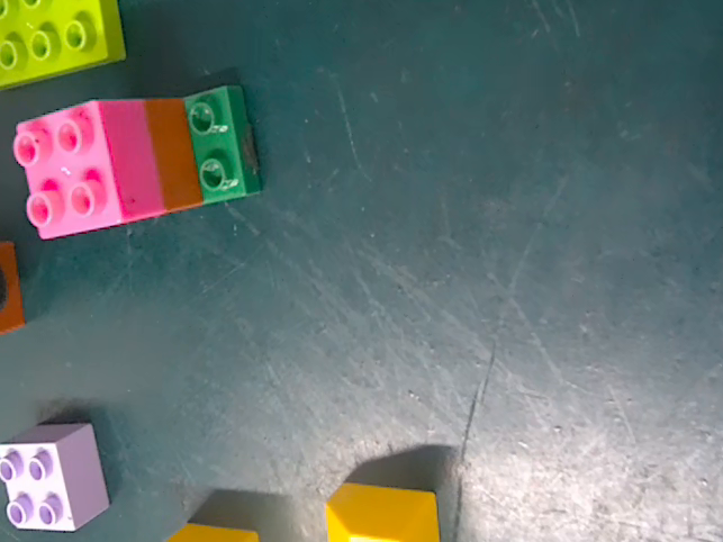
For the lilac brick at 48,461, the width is 3.6 centimetres.
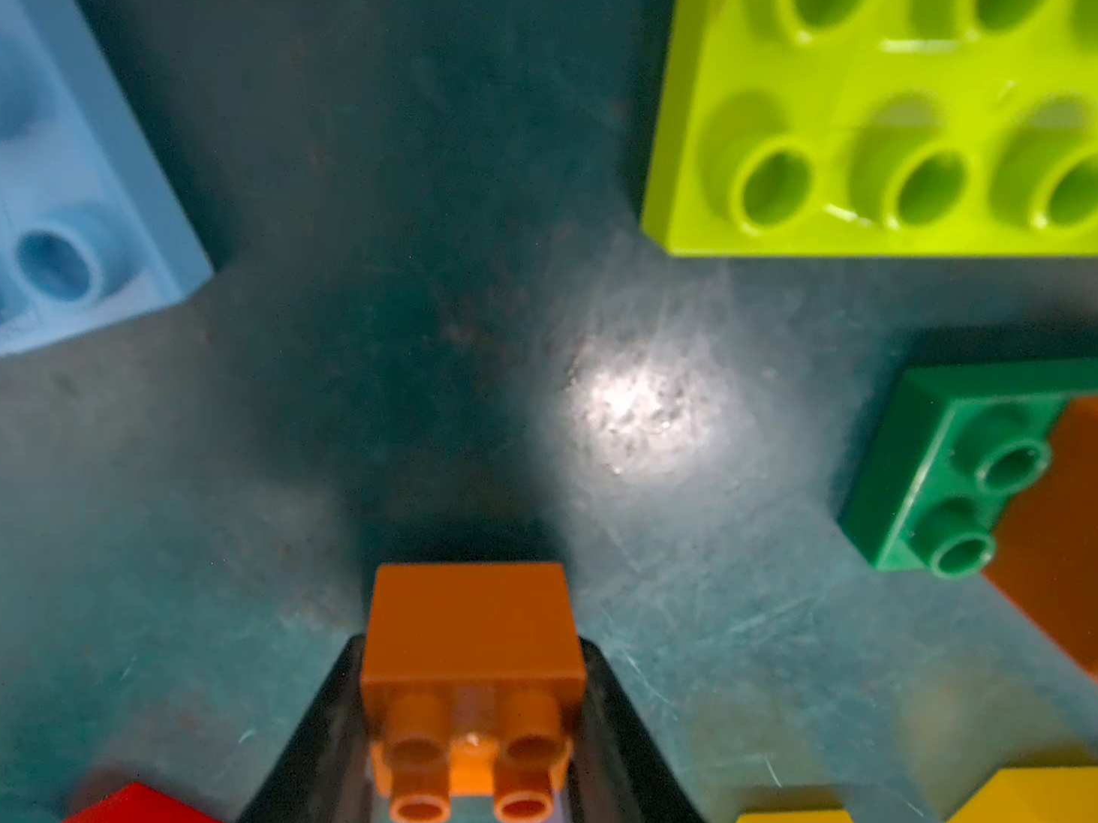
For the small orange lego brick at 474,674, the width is 3.3 centimetres.
